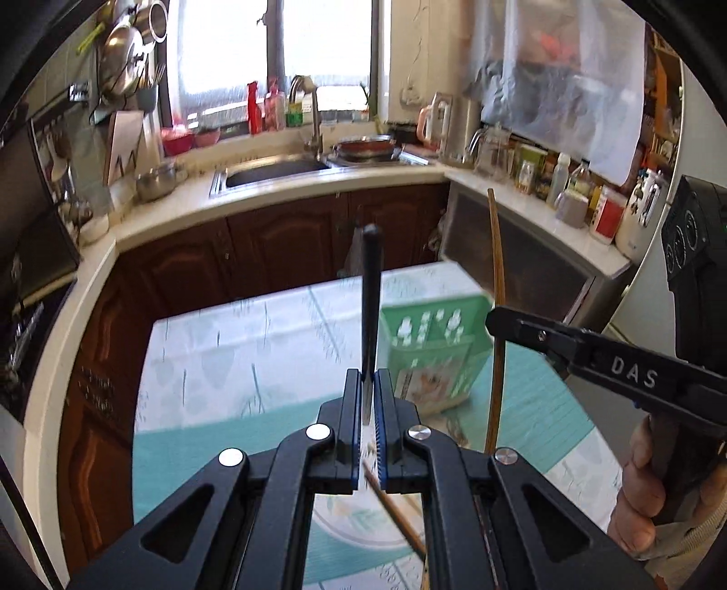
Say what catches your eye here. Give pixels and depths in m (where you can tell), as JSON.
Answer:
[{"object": "green utensil holder", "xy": [432, 350], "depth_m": 0.241}, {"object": "sink", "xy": [273, 173], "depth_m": 0.829}, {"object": "black chopstick", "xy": [370, 291]}]

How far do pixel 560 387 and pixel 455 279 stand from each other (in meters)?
0.29

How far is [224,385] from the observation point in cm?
34.7

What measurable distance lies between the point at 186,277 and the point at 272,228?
0.29 metres

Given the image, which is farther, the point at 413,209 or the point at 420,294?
the point at 413,209

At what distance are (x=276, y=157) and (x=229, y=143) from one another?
0.22 meters

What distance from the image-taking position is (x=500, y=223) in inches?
27.14

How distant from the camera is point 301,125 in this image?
999 mm

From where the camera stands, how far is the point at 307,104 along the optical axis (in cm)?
95.1

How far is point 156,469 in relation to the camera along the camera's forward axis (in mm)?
239

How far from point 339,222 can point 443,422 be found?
642 mm

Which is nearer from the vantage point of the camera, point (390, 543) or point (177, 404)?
point (390, 543)

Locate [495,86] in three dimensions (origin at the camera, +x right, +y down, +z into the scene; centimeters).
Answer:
(52.6, -87.7, 75.1)

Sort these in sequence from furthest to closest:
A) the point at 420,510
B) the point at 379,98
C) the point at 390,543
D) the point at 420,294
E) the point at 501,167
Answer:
the point at 379,98
the point at 501,167
the point at 420,294
the point at 420,510
the point at 390,543

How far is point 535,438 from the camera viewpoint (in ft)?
0.94

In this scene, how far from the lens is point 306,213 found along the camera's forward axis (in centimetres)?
73.5

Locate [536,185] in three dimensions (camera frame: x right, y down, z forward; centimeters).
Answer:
(55.9, -39.2, 70.8)

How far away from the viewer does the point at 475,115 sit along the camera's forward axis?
29.97 inches
